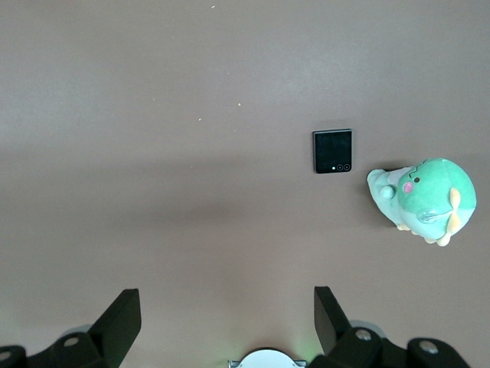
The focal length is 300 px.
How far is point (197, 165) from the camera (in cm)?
60.7
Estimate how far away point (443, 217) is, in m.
0.423
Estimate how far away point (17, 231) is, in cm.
66.6
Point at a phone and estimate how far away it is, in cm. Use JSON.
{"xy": [332, 145], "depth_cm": 57.2}
